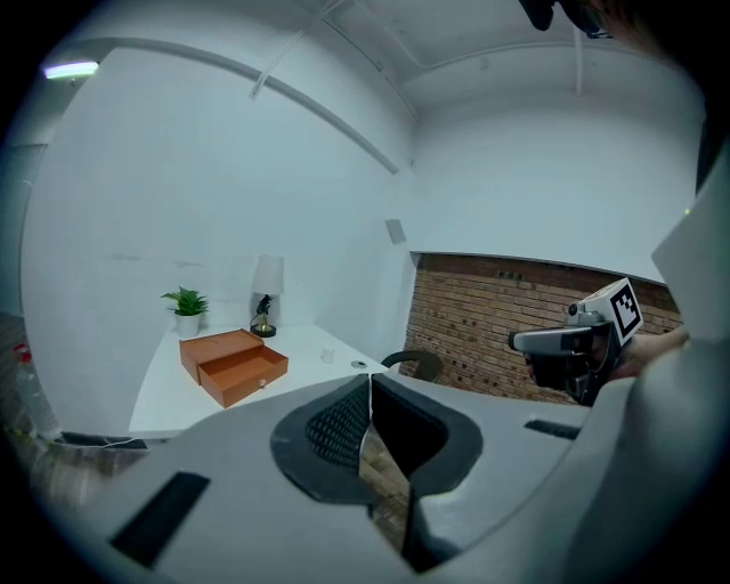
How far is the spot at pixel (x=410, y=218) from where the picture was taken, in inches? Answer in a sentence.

From the viewpoint of this photo, the spot at pixel (x=410, y=218) is 57.9 inches away.

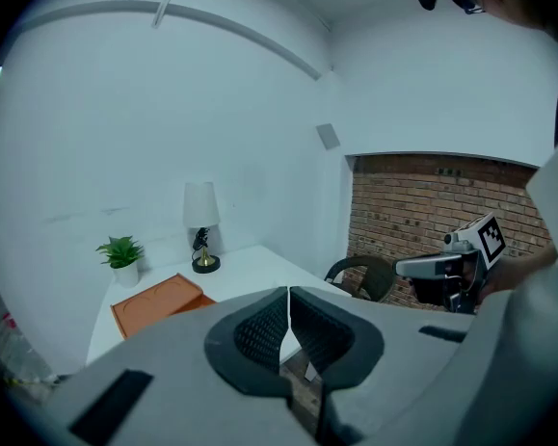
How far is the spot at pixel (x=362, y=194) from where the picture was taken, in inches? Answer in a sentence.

From the viewpoint of this photo, the spot at pixel (x=362, y=194) is 48.0 inches away.

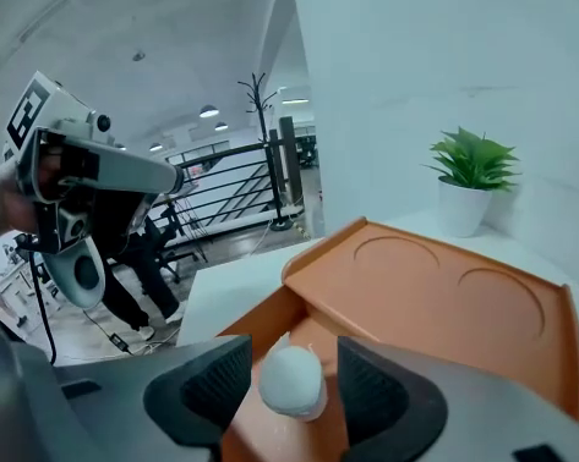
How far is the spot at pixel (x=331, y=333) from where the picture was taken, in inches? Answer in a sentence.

From the viewpoint of this photo, the spot at pixel (x=331, y=333) is 6.8 inches away.

